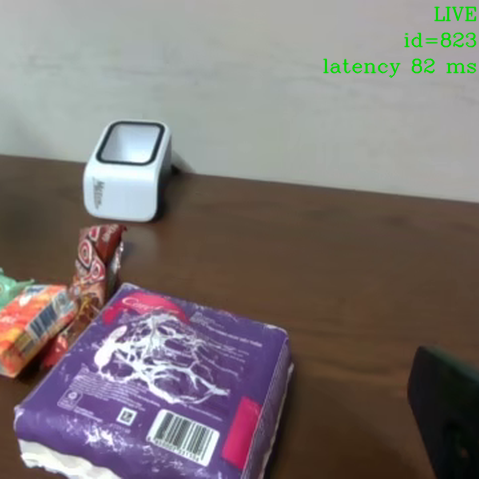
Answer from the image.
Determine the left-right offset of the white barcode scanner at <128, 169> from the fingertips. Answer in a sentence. Seen from the wrist camera, the white barcode scanner at <128, 169> is offset from the fingertips by 5.9 centimetres left.
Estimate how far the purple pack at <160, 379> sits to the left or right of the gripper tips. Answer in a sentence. The lateral shift required before the jaws line up with the purple pack at <160, 379> is 1.2 centimetres left.
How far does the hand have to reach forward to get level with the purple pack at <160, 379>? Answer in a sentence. Looking down the gripper's axis, the fingertips are behind the purple pack at <160, 379> by 10.5 centimetres.
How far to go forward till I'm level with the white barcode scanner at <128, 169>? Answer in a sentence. Depth-wise, along the approach, the white barcode scanner at <128, 169> lies in front of the fingers by 38.2 centimetres.
